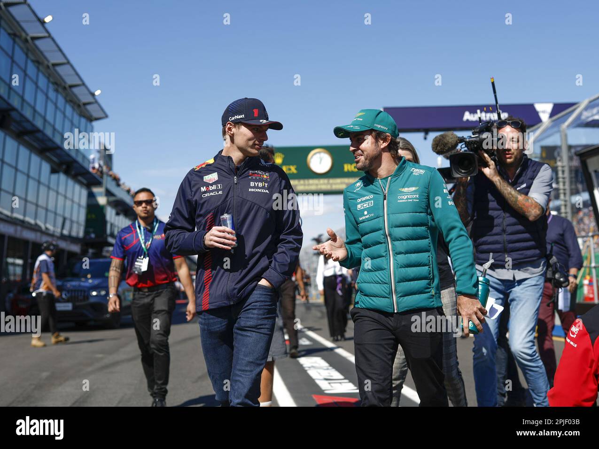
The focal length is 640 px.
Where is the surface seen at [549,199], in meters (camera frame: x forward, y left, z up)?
(4.91, -1.92, 0.19)

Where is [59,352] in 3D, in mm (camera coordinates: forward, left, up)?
(10943, 4108, -2195)

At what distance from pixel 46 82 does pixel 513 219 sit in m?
34.0

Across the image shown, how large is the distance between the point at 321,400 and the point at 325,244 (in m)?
2.92

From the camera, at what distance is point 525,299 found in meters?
4.72

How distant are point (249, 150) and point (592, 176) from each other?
23.5ft

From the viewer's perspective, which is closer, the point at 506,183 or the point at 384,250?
the point at 384,250

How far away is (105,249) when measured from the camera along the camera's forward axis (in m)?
25.9

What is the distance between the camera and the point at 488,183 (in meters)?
4.86

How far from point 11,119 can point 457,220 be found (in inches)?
1141

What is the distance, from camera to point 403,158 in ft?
12.4

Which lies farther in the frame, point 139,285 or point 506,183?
point 139,285

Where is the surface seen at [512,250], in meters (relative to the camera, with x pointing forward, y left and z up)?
(4.74, -1.58, -0.19)

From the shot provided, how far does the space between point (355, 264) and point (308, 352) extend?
684 centimetres

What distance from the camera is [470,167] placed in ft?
14.7

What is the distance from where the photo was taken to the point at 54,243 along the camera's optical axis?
12456mm

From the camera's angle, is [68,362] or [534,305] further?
[68,362]

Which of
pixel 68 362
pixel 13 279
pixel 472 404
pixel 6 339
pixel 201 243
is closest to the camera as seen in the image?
pixel 201 243

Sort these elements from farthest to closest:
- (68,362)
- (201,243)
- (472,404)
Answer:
1. (68,362)
2. (472,404)
3. (201,243)

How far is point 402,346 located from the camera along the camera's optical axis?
138 inches

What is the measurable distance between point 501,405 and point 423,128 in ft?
75.9

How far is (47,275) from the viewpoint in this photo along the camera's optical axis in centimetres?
1222

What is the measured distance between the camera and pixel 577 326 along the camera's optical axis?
7.45 ft
